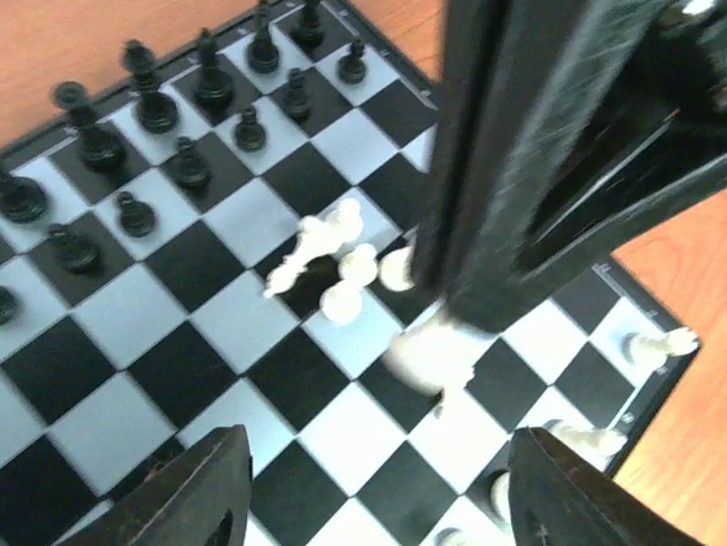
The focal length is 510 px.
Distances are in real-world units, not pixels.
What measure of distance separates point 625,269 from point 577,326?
0.044m

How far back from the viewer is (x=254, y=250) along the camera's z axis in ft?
0.722

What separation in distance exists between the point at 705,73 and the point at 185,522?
0.107 m

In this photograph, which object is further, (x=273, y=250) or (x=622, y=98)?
(x=273, y=250)

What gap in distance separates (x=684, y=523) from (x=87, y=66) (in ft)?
1.192

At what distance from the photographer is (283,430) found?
198 mm

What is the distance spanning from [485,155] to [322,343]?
5.55 inches

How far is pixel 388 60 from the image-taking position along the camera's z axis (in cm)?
26.8

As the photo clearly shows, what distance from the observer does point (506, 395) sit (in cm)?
21.8

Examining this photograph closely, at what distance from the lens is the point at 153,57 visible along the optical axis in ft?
0.653

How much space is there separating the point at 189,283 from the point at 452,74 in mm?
151

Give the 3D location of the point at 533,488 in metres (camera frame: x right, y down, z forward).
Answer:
(0.029, 0.037, 0.085)

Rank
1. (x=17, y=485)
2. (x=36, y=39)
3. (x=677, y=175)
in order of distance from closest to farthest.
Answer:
1. (x=677, y=175)
2. (x=17, y=485)
3. (x=36, y=39)

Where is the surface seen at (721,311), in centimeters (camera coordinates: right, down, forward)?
(19.8, 2.1, 27.3)

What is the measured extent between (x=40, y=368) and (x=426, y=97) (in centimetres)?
21.2

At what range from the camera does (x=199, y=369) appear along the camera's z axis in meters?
0.201

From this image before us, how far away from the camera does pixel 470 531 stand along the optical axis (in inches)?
7.77

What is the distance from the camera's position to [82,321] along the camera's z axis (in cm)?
19.9

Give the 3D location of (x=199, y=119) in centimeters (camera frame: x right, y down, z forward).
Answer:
(-7.6, -7.1, 23.6)

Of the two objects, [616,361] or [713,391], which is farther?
[713,391]

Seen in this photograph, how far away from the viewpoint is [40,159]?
21.7 cm

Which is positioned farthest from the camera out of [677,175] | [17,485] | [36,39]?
[36,39]

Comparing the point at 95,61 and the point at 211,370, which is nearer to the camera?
the point at 211,370
